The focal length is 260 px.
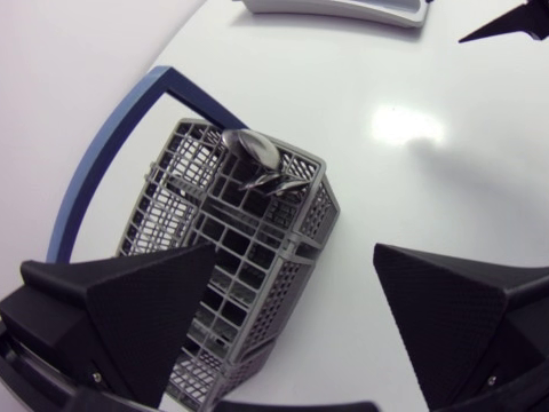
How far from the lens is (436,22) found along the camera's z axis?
0.28 metres

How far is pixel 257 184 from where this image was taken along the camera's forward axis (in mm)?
146

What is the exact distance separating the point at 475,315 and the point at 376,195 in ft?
0.75

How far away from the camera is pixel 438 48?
0.881 feet

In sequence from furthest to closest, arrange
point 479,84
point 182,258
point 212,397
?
point 479,84 → point 212,397 → point 182,258

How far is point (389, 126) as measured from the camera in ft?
0.89

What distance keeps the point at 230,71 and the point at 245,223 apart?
0.32m

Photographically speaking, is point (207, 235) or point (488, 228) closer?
point (207, 235)

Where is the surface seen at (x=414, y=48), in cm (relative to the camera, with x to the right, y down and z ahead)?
(20.0, -22.5, 28.2)

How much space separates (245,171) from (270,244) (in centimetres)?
5.7

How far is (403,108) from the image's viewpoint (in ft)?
0.89

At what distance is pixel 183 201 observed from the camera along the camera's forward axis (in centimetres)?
19.3

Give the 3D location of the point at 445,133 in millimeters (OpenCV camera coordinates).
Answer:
(198, -82, 245)

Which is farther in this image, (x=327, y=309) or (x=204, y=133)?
(x=327, y=309)

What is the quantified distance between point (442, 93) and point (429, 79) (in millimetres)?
27

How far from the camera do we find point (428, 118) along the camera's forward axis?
0.840 feet

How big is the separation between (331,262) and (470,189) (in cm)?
17.4

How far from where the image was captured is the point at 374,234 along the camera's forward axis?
252 mm

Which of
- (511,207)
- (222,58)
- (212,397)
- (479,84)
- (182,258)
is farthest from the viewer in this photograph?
(222,58)

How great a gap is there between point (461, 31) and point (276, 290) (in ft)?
1.48

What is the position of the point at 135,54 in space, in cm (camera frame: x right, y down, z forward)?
(-33.3, -34.1, 46.4)

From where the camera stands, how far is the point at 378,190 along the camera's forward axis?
261 mm
